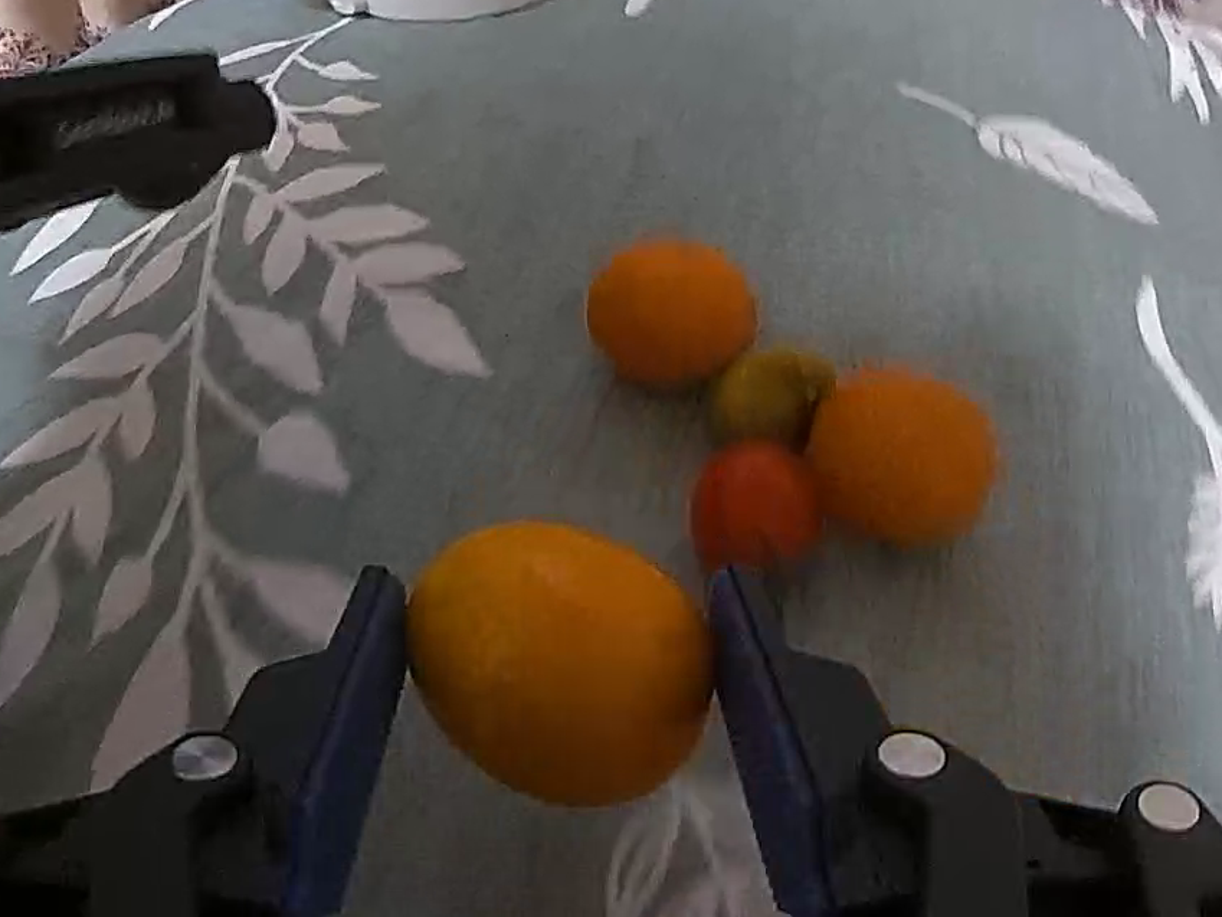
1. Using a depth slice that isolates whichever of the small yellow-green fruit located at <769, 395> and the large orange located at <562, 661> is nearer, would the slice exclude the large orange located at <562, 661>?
no
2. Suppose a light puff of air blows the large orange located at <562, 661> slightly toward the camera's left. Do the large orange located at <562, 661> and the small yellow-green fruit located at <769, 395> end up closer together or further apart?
further apart
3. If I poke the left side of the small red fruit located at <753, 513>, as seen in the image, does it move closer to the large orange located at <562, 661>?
no
